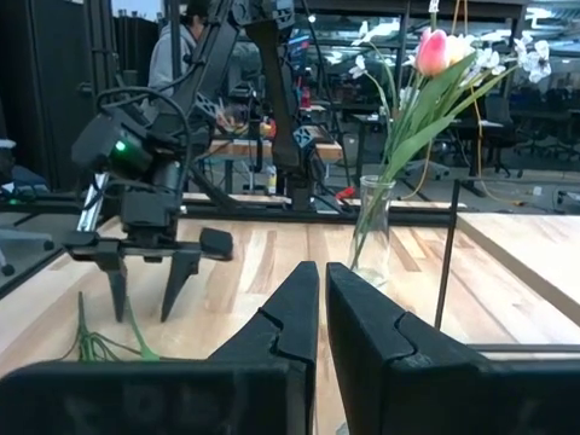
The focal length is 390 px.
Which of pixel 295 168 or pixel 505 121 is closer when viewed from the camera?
pixel 295 168

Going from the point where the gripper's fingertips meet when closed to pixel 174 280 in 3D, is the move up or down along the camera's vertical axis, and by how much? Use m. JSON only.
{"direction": "down", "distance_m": 0.053}

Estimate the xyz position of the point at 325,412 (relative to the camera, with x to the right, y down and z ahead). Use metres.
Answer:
(0.029, 0.160, 0.324)

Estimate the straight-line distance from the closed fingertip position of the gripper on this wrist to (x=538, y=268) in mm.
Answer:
212

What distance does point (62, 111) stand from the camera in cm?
329.1

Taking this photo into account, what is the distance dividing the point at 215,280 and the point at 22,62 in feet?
11.723

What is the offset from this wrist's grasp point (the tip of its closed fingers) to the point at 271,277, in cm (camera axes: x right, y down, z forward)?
(-3.7, 6.5, 43.9)

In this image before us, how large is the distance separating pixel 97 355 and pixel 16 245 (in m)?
2.737

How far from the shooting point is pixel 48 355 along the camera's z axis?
37.4 cm

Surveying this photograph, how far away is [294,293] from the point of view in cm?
8.4

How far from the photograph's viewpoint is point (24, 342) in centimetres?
39.2

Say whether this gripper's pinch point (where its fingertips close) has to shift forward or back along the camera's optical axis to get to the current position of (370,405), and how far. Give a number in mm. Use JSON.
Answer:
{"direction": "back", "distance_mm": 39}

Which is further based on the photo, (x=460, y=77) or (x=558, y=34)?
(x=558, y=34)

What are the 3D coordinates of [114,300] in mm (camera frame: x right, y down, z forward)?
(-193, 91, 433)

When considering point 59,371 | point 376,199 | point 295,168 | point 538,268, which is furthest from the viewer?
point 295,168

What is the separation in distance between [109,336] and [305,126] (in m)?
0.475

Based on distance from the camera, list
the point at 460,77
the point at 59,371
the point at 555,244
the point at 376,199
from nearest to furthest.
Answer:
the point at 59,371, the point at 555,244, the point at 460,77, the point at 376,199

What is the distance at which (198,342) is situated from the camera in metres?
0.405

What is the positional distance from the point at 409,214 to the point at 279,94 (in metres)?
0.352

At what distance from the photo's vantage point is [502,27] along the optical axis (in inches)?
172.40

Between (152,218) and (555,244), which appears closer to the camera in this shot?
(555,244)

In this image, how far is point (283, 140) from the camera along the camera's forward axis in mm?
708

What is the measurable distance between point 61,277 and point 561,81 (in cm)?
471.5

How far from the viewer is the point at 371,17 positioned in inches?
181.50

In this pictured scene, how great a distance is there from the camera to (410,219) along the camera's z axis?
2.575ft

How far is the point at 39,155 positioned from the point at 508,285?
12.116 feet

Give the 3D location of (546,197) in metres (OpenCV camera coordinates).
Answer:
(2.347, -0.183, 3.551)
